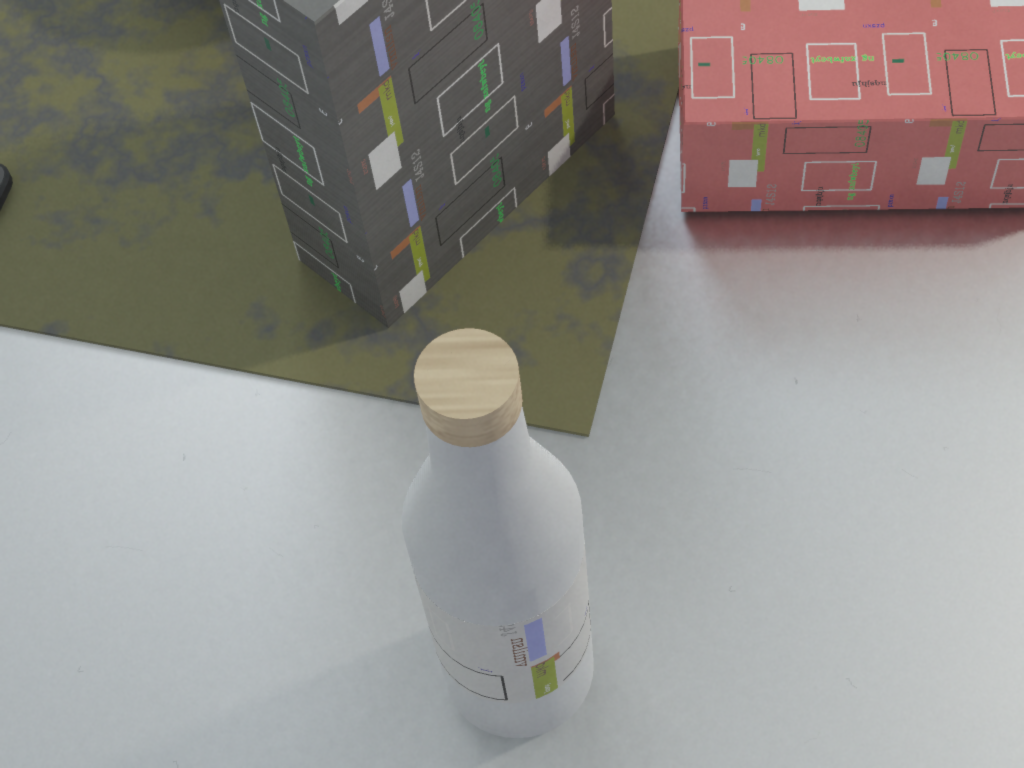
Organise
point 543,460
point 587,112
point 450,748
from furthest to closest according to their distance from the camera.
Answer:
1. point 587,112
2. point 450,748
3. point 543,460

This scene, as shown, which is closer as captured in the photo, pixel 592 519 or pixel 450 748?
pixel 450 748

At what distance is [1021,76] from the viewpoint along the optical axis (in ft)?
2.457

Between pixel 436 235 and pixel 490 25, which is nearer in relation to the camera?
pixel 490 25

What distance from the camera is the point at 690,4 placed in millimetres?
781

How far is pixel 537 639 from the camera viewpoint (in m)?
0.606

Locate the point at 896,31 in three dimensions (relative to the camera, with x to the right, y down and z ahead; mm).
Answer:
(167, -153, 766)

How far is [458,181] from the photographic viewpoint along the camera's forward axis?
0.755m

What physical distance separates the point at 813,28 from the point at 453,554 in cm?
33.3

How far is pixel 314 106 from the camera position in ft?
2.175

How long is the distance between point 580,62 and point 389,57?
0.468ft

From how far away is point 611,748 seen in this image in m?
0.683

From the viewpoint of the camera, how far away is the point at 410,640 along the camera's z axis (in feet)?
2.334

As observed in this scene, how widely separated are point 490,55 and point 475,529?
244mm

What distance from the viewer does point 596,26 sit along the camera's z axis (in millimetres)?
770

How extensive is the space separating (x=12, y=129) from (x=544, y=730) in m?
0.401

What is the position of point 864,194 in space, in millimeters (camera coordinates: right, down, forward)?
(158, -85, 788)
